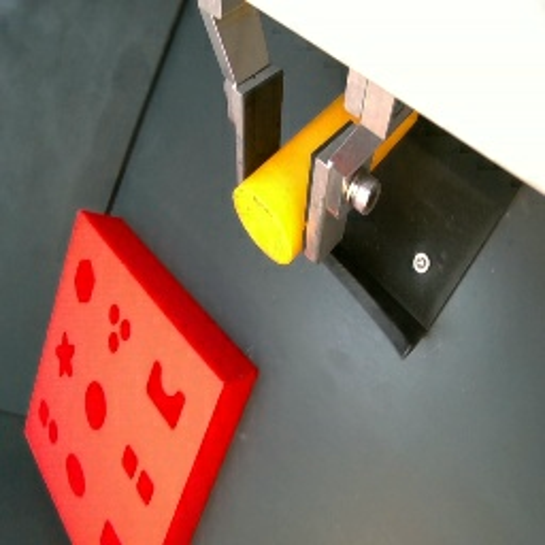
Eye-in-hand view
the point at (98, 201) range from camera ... 0.394 m.
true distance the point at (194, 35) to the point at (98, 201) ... 0.182 m.
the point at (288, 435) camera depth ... 0.274 m.
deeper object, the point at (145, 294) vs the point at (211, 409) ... The point at (145, 294).
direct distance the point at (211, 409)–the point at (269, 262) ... 0.101 m.
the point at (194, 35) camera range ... 0.338 m.
